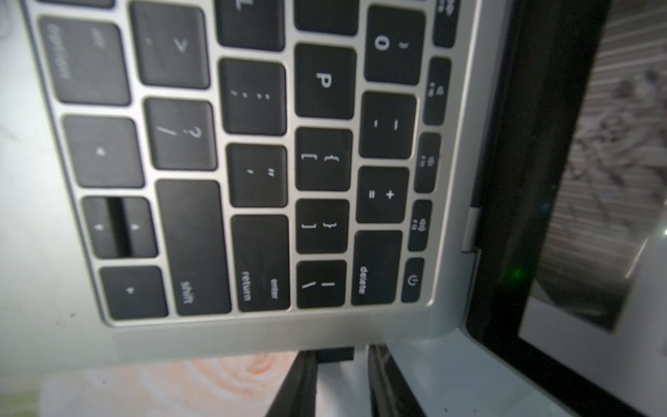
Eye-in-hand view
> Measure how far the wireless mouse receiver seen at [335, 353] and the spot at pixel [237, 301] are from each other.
41 mm
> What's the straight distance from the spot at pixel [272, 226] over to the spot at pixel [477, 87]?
71 mm
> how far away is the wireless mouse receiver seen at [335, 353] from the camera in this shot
88 mm
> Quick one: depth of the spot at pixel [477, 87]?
69 mm
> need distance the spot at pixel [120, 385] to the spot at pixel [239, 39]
114 mm
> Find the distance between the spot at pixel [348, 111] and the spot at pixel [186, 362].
99 mm
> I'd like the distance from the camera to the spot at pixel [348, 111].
65 mm
